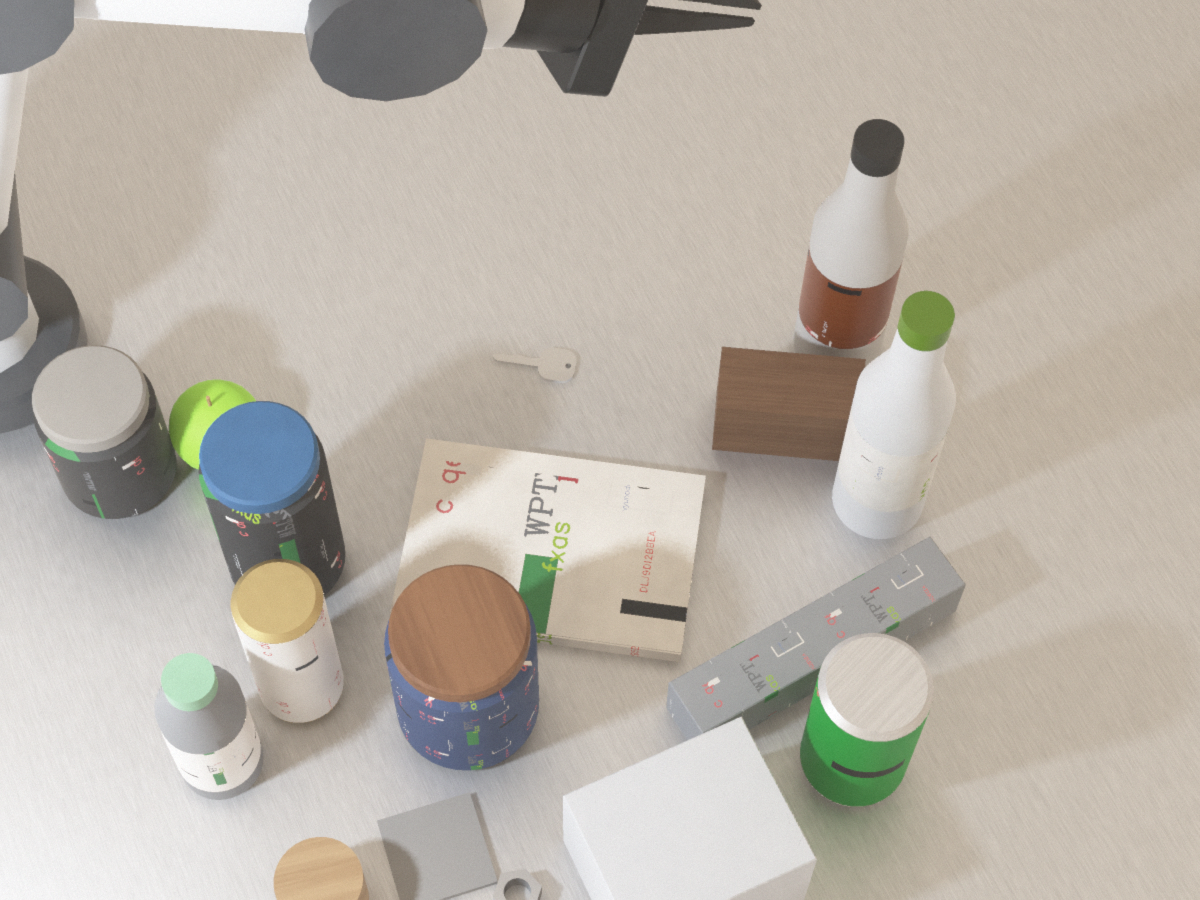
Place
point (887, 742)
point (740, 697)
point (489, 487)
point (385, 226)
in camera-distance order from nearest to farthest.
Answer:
1. point (887, 742)
2. point (740, 697)
3. point (489, 487)
4. point (385, 226)

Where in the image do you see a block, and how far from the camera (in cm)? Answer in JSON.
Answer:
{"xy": [784, 403], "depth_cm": 140.3}

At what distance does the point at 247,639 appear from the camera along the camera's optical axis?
1.25m

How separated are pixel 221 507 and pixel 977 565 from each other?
0.48 m

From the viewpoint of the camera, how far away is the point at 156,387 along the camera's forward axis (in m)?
1.47

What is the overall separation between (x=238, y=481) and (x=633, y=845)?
0.31m

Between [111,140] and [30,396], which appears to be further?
[111,140]

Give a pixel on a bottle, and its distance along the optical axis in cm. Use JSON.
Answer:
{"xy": [898, 424], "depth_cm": 129.4}

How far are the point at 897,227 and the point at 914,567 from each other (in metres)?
0.21

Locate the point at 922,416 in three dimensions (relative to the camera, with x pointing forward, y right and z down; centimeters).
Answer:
(128.9, 19.0, -2.0)

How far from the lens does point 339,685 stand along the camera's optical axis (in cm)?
135.1

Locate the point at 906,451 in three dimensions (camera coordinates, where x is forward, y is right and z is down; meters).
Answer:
(1.314, 0.184, 0.001)

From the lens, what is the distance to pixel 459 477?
1.42 metres

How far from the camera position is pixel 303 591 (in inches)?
49.35

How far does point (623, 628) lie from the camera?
1.38 meters

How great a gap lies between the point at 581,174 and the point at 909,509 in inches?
13.91

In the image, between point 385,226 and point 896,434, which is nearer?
point 896,434

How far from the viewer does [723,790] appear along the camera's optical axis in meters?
1.25

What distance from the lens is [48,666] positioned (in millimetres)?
1374
